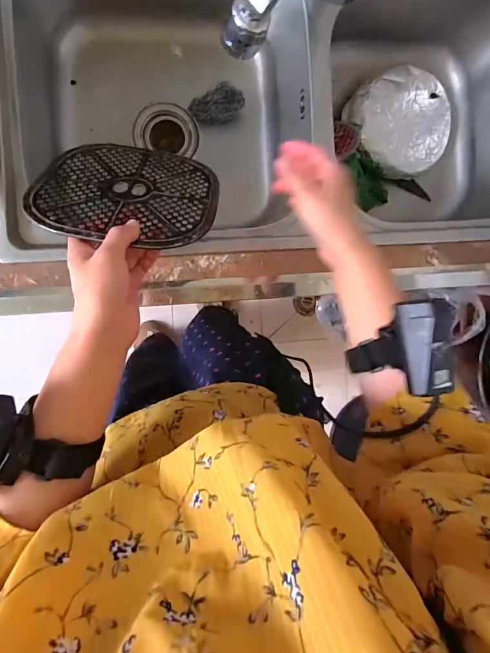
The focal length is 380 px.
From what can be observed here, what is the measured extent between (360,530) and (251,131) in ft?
1.990

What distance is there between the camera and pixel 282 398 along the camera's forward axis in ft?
1.517

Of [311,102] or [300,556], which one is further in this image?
[311,102]

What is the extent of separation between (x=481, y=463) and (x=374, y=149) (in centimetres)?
51.4

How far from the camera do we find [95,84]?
0.562 metres

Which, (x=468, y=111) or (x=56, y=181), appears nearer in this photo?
(x=56, y=181)

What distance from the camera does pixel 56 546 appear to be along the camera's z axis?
247 mm

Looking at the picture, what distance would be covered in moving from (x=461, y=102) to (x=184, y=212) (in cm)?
60.0

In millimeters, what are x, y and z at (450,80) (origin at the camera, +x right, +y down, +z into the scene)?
(368, -448, 649)

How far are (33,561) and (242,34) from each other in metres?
0.481

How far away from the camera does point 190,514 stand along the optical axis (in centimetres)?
26.9

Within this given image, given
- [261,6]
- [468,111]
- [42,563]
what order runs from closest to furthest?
[42,563] → [261,6] → [468,111]

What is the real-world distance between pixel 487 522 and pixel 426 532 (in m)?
0.035

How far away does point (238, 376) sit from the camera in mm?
493

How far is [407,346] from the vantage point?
0.962 feet

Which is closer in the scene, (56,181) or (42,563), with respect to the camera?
(42,563)

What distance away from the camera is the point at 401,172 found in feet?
2.102

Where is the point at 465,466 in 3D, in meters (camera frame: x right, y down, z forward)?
(0.153, 0.093, 0.292)

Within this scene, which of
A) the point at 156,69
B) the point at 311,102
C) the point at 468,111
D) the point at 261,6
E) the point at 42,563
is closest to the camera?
the point at 42,563

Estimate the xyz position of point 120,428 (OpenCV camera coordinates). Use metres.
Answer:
(-0.135, 0.102, 0.414)

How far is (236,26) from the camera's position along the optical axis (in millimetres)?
359

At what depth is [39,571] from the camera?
0.230 meters

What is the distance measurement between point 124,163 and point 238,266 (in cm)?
18.8
